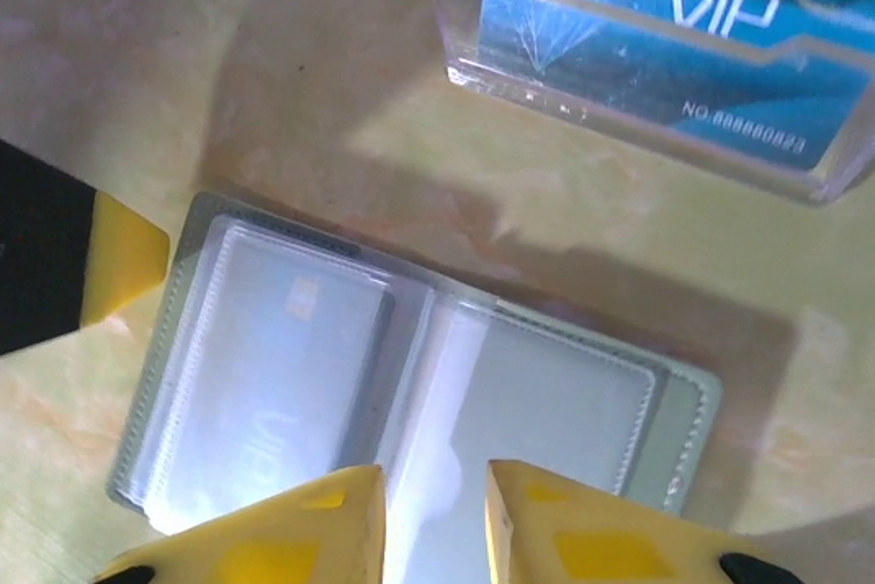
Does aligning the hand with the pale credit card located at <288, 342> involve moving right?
nope

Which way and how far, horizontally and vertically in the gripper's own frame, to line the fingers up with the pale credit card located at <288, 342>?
left by 1.6 in, down by 1.1 in

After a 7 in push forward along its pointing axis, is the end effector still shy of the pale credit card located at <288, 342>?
nope

